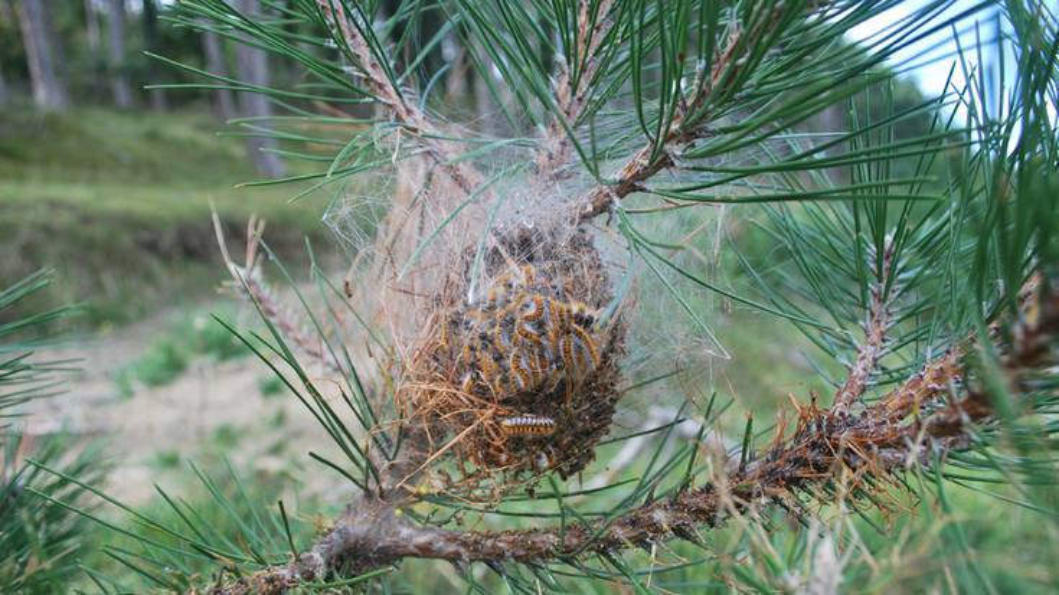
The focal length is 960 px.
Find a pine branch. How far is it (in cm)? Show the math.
Position in the image: (870, 337)
Edges: (847, 411), (892, 239)
Size in pixels = √((892 - 847)² + (411 - 239)²) = 178 px
True size ≈ 9.1 cm
Depth = focal length · true size / size in pixels = 960 · 9.1 / 178 = 49.1 cm
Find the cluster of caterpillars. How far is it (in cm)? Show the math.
Position in the image: (523, 343)
Edges: (444, 349), (600, 336)
Size in pixels = √((600 - 444)² + (349 - 336)²) = 157 px
True size ≈ 7.9 cm
Depth = focal length · true size / size in pixels = 960 · 7.9 / 157 = 48.3 cm
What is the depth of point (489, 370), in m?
0.482
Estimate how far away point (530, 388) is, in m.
0.481
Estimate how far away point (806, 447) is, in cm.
45.5
